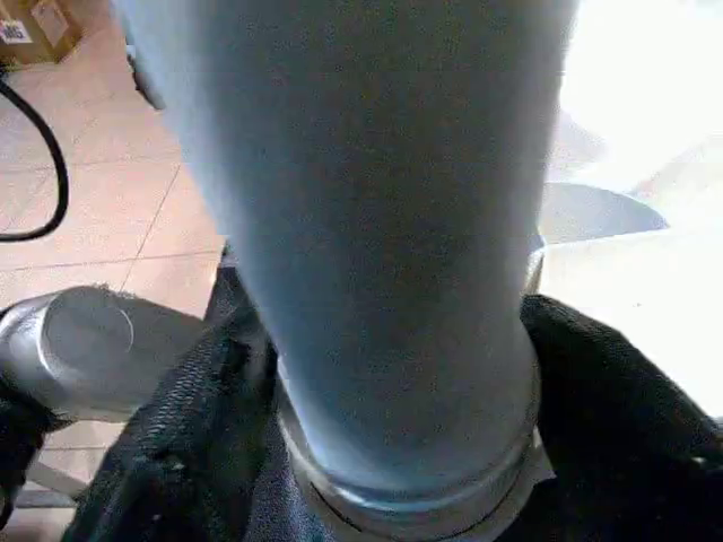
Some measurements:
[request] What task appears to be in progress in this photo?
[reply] The task cannot be determined from this view.
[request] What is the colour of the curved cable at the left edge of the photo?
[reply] Black
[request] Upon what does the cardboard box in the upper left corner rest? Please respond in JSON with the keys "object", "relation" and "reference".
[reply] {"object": "cardboard box", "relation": "on", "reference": "tiled floor"}
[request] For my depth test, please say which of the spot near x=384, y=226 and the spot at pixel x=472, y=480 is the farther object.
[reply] the spot at pixel x=472, y=480
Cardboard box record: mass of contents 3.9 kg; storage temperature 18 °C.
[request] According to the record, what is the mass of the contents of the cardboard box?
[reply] The mass of the contents of the cardboard box is 3.9 kg.
